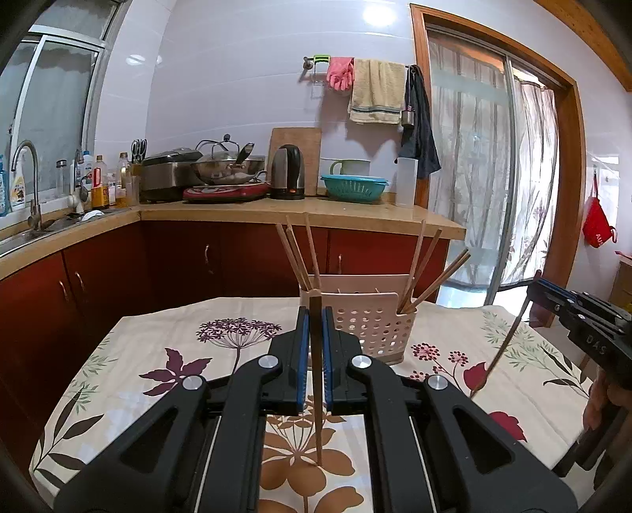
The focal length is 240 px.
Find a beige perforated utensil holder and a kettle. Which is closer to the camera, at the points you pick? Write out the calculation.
Beige perforated utensil holder: pixel (371, 327), depth ≈ 34.3 cm
Kettle: pixel (288, 177), depth ≈ 93.6 cm
Compare the depths: 34.3 < 93.6
Closer: beige perforated utensil holder
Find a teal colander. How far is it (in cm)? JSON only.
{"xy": [353, 187], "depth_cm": 93.5}
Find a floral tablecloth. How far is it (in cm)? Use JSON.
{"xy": [166, 363], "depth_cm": 33.2}
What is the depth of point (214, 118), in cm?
114.7
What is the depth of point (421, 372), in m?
0.355
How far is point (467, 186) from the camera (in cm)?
128.1
